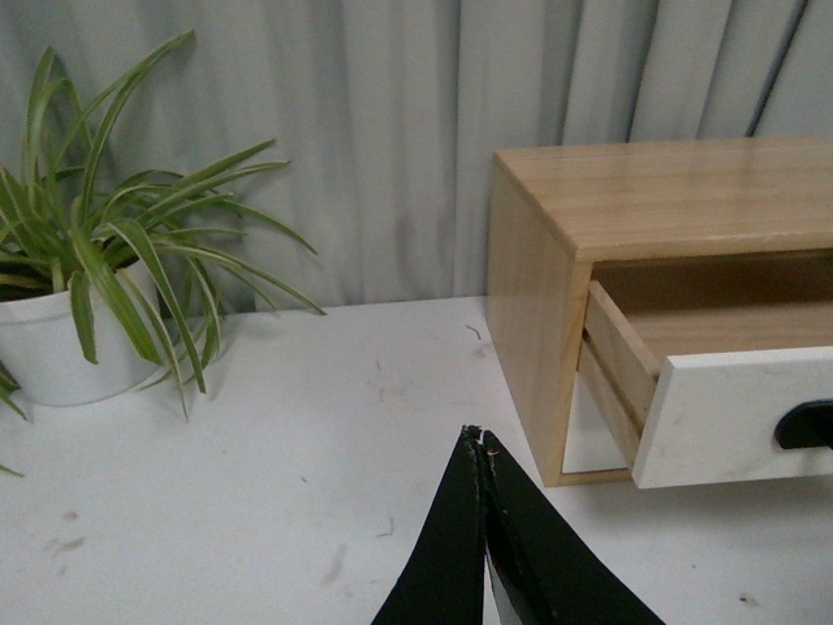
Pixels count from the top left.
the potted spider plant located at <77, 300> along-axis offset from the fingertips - 27.8 centimeters
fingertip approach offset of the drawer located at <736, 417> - 11.0 centimeters
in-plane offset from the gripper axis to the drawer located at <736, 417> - 14.2 centimeters right; 9.2 centimeters down
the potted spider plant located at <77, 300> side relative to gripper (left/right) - left
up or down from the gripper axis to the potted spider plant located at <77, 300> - down
